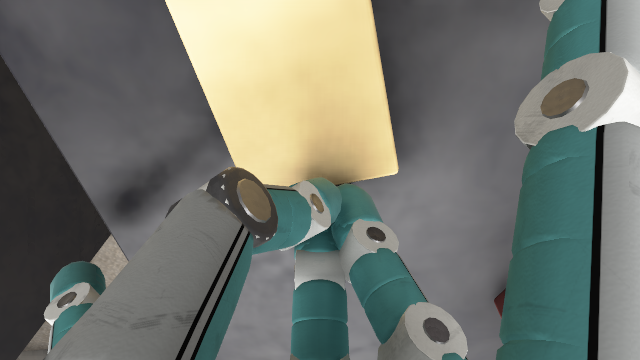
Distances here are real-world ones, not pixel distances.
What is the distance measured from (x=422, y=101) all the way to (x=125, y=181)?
0.13 m

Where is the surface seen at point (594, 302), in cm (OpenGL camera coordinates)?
(3.0, -1.3, -4.1)

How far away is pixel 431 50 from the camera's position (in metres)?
0.13

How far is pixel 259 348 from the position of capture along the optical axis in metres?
0.22

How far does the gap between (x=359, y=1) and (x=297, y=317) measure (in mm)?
97

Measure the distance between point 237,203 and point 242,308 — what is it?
0.15m

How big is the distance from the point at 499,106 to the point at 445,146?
0.93 inches

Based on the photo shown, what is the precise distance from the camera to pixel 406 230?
17.2 cm

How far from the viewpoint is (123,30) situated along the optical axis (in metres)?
0.13

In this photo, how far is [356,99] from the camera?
0.13 meters

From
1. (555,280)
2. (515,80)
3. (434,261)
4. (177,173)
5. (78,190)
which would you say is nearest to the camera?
(555,280)

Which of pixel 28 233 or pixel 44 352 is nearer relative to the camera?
pixel 28 233

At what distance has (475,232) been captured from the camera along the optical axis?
17.2cm

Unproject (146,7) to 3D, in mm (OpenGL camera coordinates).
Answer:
(-57, 57, -126)

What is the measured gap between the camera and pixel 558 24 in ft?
0.23

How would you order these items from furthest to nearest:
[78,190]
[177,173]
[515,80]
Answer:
[78,190] > [177,173] > [515,80]

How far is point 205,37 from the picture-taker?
11.8 cm

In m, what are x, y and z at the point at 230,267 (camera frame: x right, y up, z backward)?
(-0.015, -0.015, -0.064)

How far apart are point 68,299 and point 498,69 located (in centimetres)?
16.9

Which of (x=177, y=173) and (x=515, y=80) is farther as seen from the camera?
(x=177, y=173)

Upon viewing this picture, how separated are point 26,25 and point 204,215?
116mm

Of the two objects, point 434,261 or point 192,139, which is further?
point 434,261

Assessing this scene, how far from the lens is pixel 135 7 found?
0.13 m
